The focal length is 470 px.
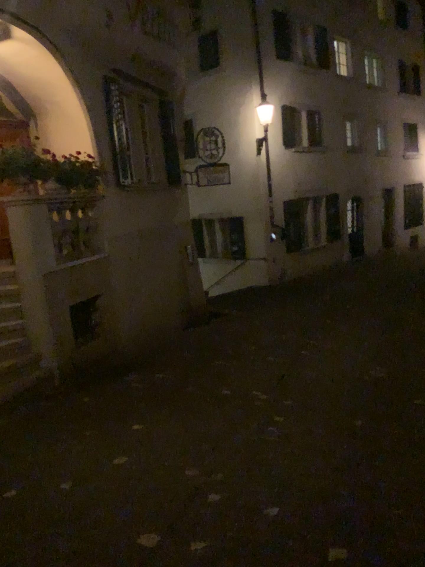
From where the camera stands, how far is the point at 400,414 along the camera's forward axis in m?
4.26

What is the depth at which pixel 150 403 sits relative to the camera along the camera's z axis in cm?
492

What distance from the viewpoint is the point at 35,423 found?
4.39 meters

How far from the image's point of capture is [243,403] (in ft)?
16.0

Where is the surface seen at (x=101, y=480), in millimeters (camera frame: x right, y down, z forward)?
(-783, 1451, 3340)

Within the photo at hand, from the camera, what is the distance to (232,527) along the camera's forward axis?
2.73 meters

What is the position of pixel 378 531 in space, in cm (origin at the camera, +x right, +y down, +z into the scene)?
(93, 141, 260)

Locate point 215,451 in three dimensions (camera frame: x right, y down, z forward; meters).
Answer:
(0.03, 1.41, 3.77)

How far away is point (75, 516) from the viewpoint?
2.91m

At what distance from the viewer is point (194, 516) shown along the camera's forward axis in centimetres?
287

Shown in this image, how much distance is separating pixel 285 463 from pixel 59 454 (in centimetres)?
179

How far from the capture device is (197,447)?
3863 millimetres

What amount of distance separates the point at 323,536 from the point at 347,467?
85 centimetres

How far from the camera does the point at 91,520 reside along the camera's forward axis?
286 centimetres
